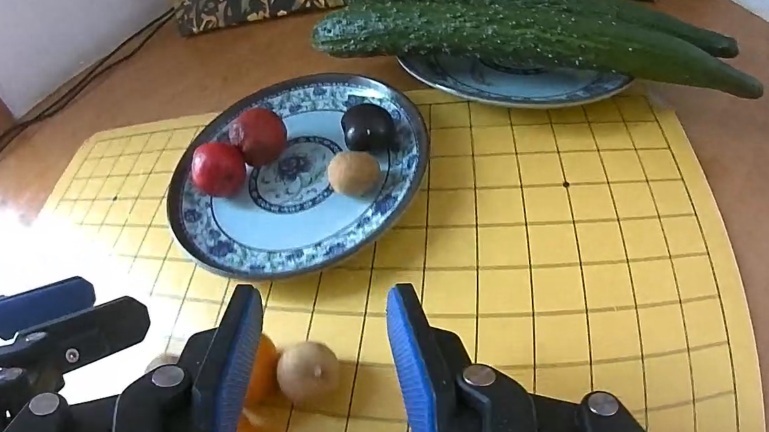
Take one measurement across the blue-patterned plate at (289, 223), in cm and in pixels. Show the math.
True size: about 14.7 cm
Edge pixels: (175, 237), (420, 115)
Size in the image = sqrt((420 - 175)^2 + (237 - 115)^2) = 274 px
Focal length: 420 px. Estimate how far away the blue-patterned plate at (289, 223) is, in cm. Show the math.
Distance = focal length * true size / size in the image = 420 * 14.7 / 274 = 22.5 cm
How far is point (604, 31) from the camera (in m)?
0.174
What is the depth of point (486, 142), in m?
0.217
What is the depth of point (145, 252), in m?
0.232
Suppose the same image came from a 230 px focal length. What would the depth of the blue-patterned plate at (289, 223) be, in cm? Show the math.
Distance = focal length * true size / size in the image = 230 * 14.7 / 274 = 12.3 cm
